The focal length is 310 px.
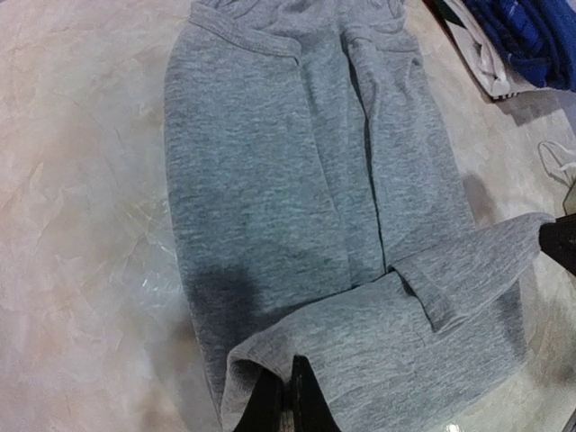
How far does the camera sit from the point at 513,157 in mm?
261

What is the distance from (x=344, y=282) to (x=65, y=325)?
0.165 meters

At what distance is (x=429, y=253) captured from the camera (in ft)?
0.561

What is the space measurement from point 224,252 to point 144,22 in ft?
0.605

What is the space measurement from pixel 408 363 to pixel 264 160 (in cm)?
14.8

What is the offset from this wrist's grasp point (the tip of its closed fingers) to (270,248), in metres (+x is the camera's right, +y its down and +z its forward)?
(-0.009, -0.032, 0.074)

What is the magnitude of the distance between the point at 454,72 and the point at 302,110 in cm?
19.7

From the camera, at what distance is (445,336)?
0.166m

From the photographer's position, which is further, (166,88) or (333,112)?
(333,112)

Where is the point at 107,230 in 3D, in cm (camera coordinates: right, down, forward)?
(-10.0, 1.1, 15.3)

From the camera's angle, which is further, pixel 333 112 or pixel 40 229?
pixel 333 112

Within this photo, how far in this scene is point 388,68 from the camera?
0.708 feet

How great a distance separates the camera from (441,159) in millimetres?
220

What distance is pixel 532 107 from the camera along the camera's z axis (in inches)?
11.97

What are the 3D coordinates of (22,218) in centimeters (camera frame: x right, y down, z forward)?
(-16.0, 0.4, 13.8)

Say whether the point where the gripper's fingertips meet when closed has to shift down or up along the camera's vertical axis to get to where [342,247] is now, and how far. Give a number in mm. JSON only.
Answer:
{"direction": "up", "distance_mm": 31}

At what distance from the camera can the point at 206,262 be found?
6.08 inches

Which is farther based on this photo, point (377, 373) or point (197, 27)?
point (197, 27)

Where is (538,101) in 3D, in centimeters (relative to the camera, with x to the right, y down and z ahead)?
(36.3, -15.8, 31.6)

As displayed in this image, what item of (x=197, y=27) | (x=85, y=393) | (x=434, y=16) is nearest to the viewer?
(x=85, y=393)

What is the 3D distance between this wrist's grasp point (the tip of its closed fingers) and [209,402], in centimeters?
8.8

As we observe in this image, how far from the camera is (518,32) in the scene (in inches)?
8.14

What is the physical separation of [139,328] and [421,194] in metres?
0.206

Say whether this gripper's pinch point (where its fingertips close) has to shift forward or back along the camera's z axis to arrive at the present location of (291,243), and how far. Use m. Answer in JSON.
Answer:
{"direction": "forward", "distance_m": 0.076}

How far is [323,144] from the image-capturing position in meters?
0.195

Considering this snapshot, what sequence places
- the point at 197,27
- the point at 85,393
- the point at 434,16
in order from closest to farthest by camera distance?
the point at 85,393 < the point at 197,27 < the point at 434,16

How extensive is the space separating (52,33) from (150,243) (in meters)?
0.192
